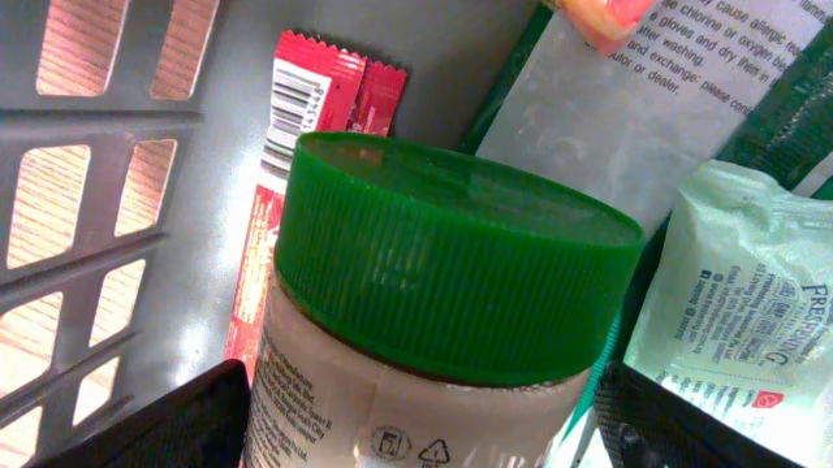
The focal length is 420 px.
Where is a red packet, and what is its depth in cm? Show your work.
Location: (383, 82)
Opposite edges: (358, 94), (396, 107)
Size in the image = √((396 - 358)² + (107 - 94)²) = 40 px
True size ≈ 1.0 cm
Depth = focal length × true size / size in the image = 420 × 1.0 / 40 = 10.5 cm
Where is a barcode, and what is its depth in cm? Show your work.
Location: (300, 85)
Opposite edges: (277, 151), (303, 69)
Size in the image = √((303 - 277)² + (151 - 69)²) = 86 px
True size ≈ 2.2 cm
Depth = focal length × true size / size in the image = 420 × 2.2 / 86 = 10.7 cm
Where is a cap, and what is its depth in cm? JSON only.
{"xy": [452, 260], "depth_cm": 5.4}
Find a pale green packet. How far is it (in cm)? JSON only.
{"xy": [733, 337], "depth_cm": 8.9}
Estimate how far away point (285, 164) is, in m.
0.11
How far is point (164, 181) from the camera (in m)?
0.11
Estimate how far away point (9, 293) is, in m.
0.08
